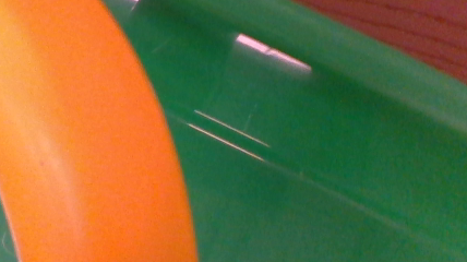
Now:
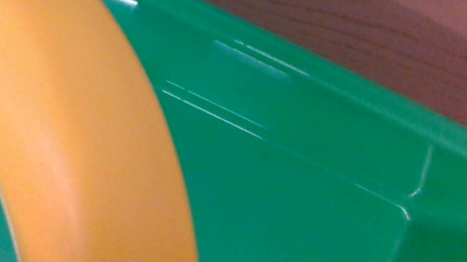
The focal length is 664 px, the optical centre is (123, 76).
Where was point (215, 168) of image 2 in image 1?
[259, 232]
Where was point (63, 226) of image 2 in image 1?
moved
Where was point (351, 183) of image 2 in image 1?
[451, 253]
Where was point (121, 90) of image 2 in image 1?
moved
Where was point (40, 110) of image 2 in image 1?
moved
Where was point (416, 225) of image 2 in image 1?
out of view
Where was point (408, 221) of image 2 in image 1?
out of view
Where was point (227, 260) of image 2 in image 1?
out of view
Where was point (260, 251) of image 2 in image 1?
out of view
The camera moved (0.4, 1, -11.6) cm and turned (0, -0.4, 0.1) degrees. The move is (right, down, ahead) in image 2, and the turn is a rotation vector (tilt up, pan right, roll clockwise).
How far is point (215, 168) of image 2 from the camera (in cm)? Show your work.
Same point in image 1: (259, 232)
Lens distortion: small
With the camera's turn undone = (259, 232) rotated by (0, 0.4, -0.1) degrees = (264, 232)
Disparity in y = 232 - 168 = 64 px
Pixels from centre = 232 - 76 = 156 px
Depth = (focal length * move down - pixels from centre * move ahead) / disparity = (664 * 1 - 156 * (-11.6)) / 64 = (664 - (-1809.6)) / 64 = 2473.6 / 64 = 38.6 cm
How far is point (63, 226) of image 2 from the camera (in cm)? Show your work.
Same point in image 1: it moved, so can't triangulate
Estimated depth ≈ 11.9 cm
